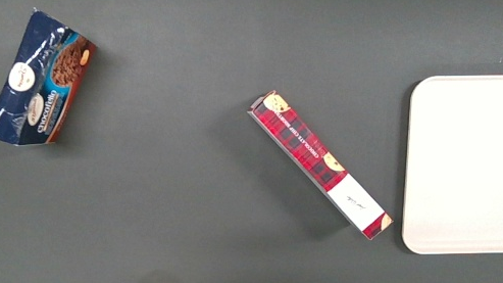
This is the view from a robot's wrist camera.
Question: In this photo, which way must the tray at (x=472, y=238) travel vertically to reach the blue cookie bag at (x=36, y=79): up or down?
Answer: up

Question: The red cookie box at (x=319, y=164) narrower than 10 cm?
Answer: Yes

Question: Taking the blue cookie bag at (x=36, y=79) as reference, does the tray at (x=472, y=238) lie to the right or left of it in the picture?
Answer: right

Question: The tray at (x=472, y=238) doesn't move. Which direction in the frame, up or down, does the red cookie box at (x=319, y=164) have to travel to reach it?
Answer: down

Question: To get the red cookie box at (x=319, y=164) over to the tray at (x=472, y=238), would it have to go right or left in the image?
Answer: right

